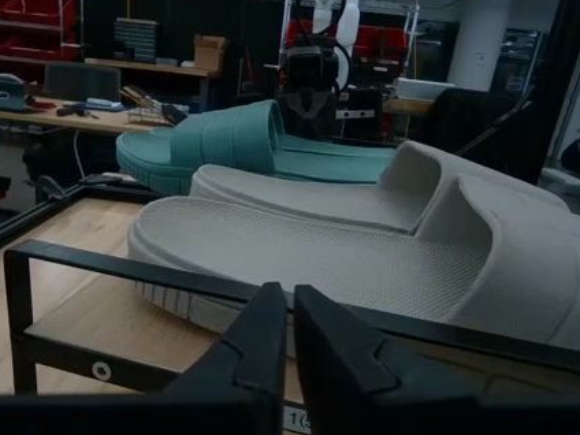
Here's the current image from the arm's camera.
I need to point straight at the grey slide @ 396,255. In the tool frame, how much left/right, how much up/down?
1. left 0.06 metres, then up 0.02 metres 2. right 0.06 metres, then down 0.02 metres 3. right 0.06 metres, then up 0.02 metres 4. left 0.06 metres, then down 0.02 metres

2.

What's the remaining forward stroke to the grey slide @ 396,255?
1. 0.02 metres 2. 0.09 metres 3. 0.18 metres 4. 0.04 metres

2.

